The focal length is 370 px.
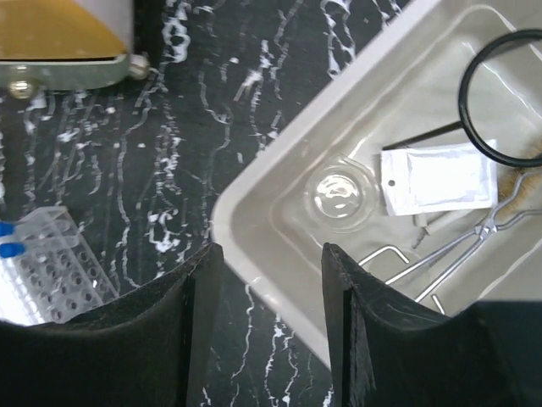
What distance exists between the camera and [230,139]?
0.37 metres

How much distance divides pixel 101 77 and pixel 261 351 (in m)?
0.29

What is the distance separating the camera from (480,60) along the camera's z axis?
0.22m

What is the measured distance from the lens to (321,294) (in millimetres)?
280

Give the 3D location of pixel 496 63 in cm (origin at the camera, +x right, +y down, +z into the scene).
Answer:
(20.7, -12.8, 32.4)

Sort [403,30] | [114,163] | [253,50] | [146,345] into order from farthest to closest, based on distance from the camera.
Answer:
[114,163], [253,50], [403,30], [146,345]

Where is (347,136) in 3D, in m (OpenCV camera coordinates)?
(0.073, -0.064, 0.345)

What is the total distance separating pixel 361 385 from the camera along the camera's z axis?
71 mm

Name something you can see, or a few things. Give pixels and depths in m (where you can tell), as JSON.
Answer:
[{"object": "white packet", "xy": [438, 178], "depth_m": 0.318}, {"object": "black-rimmed ring", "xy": [529, 97]}, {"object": "small brush", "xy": [535, 153]}, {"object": "clear round dish", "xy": [339, 197]}]

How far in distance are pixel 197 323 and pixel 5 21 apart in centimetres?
22.7

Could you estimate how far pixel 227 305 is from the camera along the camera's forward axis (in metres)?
0.37

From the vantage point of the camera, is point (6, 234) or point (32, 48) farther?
point (6, 234)

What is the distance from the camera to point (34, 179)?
1.300ft

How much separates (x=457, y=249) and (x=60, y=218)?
39.1 cm

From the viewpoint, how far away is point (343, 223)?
0.35 meters

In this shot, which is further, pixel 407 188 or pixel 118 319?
pixel 407 188

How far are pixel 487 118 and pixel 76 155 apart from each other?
0.41 metres

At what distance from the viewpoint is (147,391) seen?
70 mm
